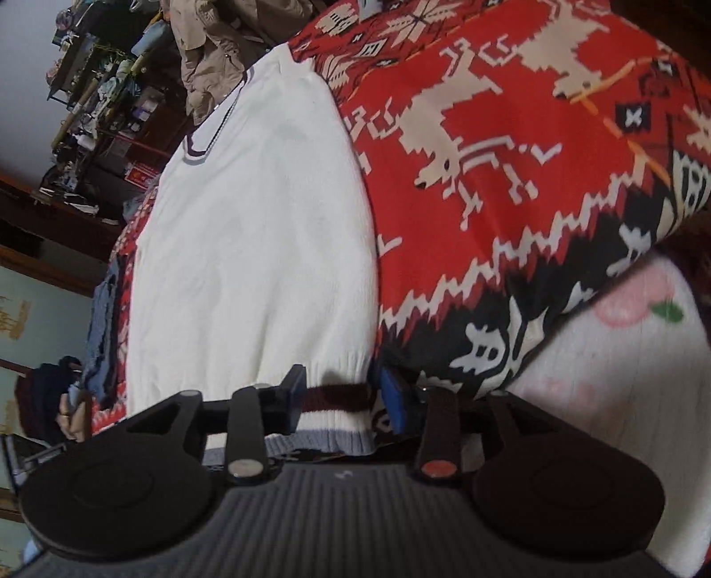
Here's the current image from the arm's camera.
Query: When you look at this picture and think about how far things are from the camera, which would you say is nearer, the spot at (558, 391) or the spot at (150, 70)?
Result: the spot at (558, 391)
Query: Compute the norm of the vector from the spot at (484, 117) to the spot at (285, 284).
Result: 189 millimeters
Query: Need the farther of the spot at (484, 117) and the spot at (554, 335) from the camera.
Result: the spot at (484, 117)
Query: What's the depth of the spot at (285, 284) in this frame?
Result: 247 millimeters
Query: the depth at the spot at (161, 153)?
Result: 1686 millimeters
